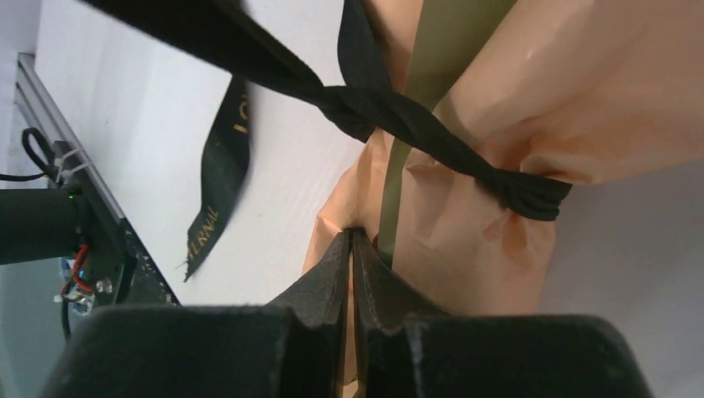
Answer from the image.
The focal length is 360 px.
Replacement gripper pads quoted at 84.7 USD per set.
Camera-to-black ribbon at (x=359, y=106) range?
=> 8.5cm.
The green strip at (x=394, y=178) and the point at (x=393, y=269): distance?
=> 2.8cm.
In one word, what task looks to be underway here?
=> Wrapping
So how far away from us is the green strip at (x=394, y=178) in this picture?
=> 11.1cm.
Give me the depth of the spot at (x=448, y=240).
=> 10.3cm.
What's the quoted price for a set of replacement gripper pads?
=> A set is quoted at 84.7 USD.
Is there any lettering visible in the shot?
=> Yes, there are gold-coloured letters on a dark strip.
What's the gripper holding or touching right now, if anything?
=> peach-coloured wrapping material
